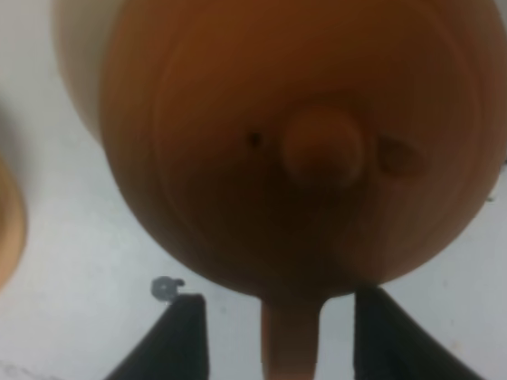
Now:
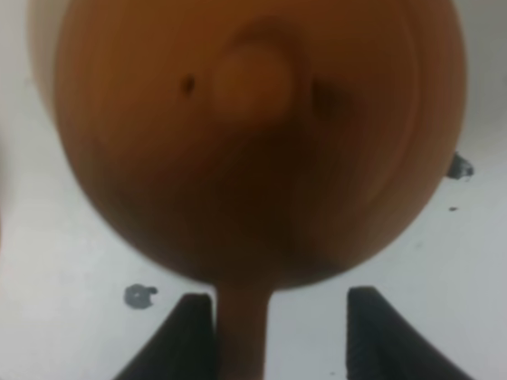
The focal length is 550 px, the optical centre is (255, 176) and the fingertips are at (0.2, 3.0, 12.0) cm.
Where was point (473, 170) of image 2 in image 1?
out of view
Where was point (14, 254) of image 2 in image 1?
[41, 247]
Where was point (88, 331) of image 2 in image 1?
[114, 324]
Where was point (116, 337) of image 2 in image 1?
[142, 330]
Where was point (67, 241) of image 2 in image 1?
[94, 234]
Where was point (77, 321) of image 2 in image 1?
[103, 314]
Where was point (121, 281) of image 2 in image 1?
[148, 274]
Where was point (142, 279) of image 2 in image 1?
[169, 272]
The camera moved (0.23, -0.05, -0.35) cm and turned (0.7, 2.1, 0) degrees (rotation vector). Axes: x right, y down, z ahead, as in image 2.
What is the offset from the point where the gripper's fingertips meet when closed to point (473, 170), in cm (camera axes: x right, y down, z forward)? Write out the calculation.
Same point in image 1: out of view, so can't triangulate
Depth by eye: about 17.3 cm
Right of the camera = (x - centre x) * depth / focal length = (473 - 255) * 17.3 / 550 = 6.9 cm
Down from the camera = (y - centre y) * depth / focal length = (170 - 176) * 17.3 / 550 = -0.2 cm
From the fingertips = (right, down, depth) - fingertips = (6.9, -0.2, 17.3) - (0.2, 3.0, 12.0) = (6.7, -3.2, 5.3) cm
If I closed now, would that point be between the fingertips? no
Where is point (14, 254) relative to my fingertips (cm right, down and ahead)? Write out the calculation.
Same point in image 1: (41, 247)
Lens distortion: small
With the camera's turn undone = (41, 247) rotated by (-0.7, -2.1, 0) degrees = (17, 255)
Parallax in x = 17 - 14 = 3 px, too small to triangulate
Depth by eye: about 17.6 cm
Right of the camera = (x - centre x) * depth / focal length = (14 - 255) * 17.6 / 550 = -7.7 cm
Down from the camera = (y - centre y) * depth / focal length = (254 - 176) * 17.6 / 550 = 2.5 cm
From the fingertips = (right, down, depth) - fingertips = (-7.7, 2.5, 17.6) - (0.2, 3.0, 12.0) = (-7.9, -0.5, 5.6) cm
If I closed now, would that point be between the fingertips? no
